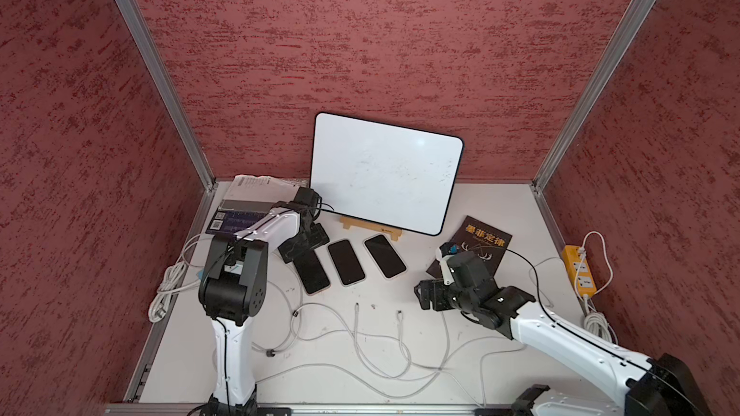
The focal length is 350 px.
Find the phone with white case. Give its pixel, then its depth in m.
(349, 270), 0.995 m
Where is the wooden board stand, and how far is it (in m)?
(347, 221), 1.071 m
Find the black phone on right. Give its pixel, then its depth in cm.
(388, 261), 101.3 cm
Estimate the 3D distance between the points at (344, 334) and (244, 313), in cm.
38.4
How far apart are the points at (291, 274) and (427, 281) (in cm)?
41.0
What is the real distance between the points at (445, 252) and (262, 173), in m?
0.756
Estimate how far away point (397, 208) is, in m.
0.983
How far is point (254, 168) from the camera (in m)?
1.238
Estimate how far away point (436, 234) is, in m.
1.021
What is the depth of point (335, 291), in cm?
96.6
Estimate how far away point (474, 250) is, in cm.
102.4
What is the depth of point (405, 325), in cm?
90.8
